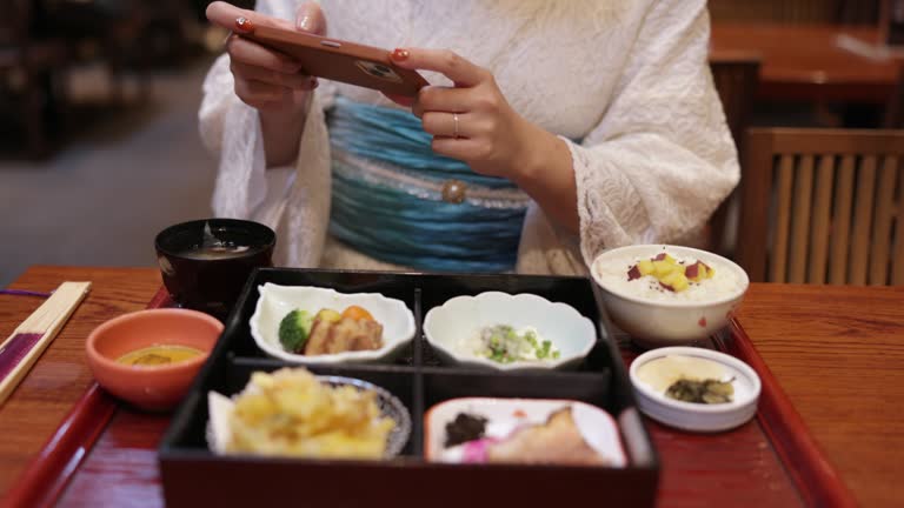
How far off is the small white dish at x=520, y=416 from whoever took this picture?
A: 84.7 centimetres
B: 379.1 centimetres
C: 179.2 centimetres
A
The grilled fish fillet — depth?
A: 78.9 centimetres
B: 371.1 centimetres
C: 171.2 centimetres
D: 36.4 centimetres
A
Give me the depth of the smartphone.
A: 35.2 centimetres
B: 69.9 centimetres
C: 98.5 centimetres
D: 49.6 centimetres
C
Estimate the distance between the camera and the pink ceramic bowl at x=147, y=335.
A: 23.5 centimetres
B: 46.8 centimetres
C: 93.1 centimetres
C
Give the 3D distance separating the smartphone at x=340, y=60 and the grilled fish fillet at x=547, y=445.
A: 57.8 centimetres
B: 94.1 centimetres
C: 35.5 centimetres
C
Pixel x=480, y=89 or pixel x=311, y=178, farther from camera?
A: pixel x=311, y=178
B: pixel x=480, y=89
A
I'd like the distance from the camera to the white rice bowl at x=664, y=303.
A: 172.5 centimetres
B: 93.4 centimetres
B
